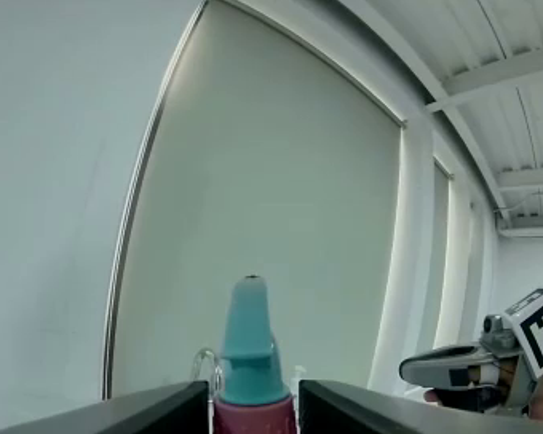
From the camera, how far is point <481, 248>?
The depth is 2.315 m.

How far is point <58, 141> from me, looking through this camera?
That's 0.514 m.

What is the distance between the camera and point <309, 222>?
Maybe 1.124 m.

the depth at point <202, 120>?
0.913 m from the camera.

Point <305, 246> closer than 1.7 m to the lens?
Yep

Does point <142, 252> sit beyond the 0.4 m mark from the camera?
Yep

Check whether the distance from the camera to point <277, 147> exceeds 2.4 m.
Nope

